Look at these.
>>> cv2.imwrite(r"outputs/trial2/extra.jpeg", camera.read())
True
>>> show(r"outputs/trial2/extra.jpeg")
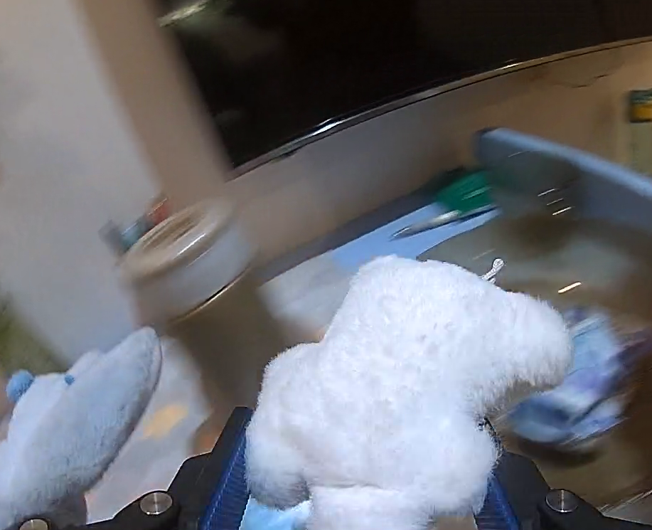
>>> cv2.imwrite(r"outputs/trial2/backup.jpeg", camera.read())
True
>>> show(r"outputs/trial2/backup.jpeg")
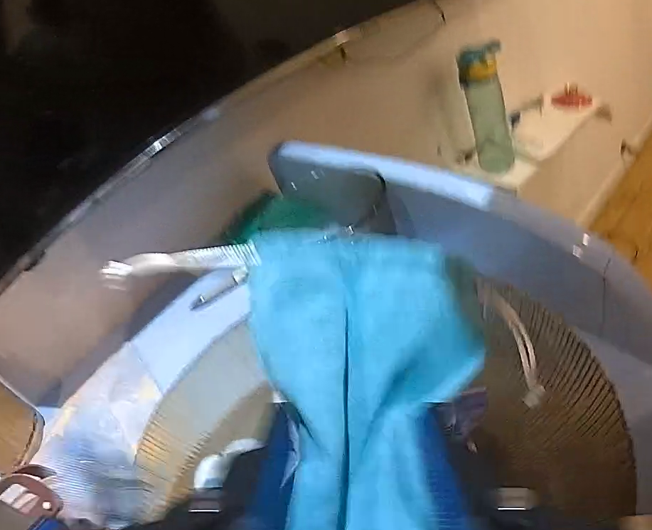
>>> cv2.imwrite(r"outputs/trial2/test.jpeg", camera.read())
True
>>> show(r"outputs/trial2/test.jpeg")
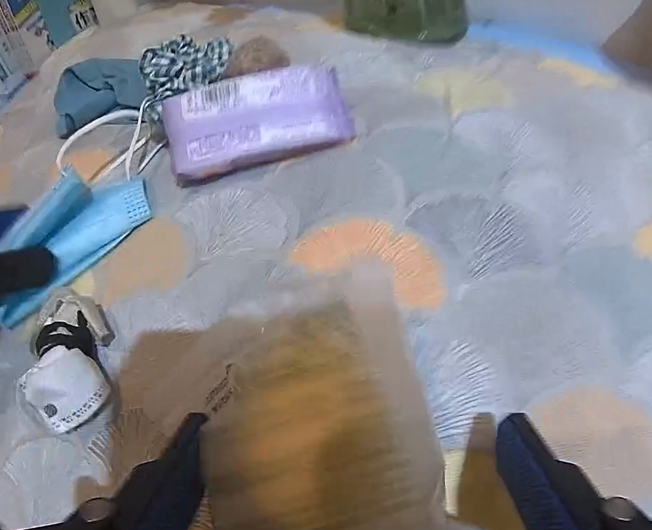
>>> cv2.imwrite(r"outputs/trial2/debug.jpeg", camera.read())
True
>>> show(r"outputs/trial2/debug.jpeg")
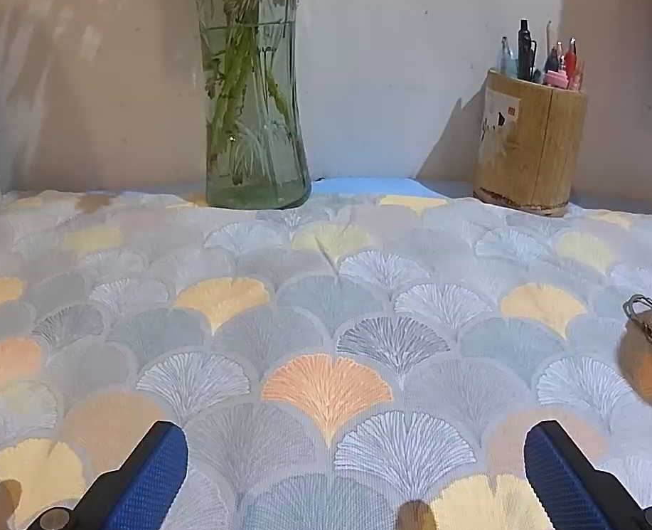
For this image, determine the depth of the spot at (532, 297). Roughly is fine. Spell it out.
two hundred fifty millimetres

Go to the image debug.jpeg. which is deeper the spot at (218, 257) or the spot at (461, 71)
the spot at (461, 71)

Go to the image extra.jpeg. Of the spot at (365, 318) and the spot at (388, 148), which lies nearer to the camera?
the spot at (365, 318)

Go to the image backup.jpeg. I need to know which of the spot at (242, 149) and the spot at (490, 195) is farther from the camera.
the spot at (242, 149)

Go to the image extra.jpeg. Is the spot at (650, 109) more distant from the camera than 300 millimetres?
yes

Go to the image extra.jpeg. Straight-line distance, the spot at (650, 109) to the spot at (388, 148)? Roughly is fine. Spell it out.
five hundred fourteen millimetres

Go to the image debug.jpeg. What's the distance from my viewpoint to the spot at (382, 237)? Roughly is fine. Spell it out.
three hundred ten millimetres

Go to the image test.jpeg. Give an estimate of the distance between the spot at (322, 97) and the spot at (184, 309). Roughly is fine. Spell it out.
one hundred fourteen millimetres

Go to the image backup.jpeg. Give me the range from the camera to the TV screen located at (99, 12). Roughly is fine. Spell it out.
two hundred ninety-five millimetres

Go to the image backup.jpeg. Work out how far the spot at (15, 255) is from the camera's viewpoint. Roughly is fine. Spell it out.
three hundred seventeen millimetres

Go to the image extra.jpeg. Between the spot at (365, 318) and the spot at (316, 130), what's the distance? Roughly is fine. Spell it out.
three hundred ninety-one millimetres

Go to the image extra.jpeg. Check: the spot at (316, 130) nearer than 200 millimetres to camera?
no

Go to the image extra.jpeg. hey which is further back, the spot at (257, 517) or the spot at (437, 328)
the spot at (257, 517)

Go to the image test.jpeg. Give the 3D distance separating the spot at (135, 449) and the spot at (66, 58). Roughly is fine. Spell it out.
three hundred seventy-eight millimetres

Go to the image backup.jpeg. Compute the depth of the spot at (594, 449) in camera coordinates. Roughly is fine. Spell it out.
one hundred sixty-four millimetres

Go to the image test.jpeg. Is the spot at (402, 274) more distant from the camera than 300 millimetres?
no

